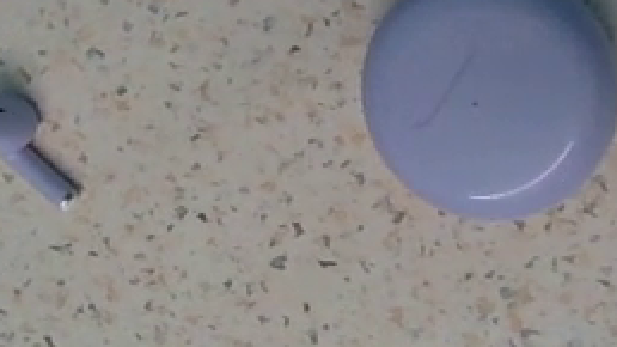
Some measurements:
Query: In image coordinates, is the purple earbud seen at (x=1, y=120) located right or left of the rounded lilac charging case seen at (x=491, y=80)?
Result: Left.
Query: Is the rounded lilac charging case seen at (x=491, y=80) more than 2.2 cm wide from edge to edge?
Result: Yes.
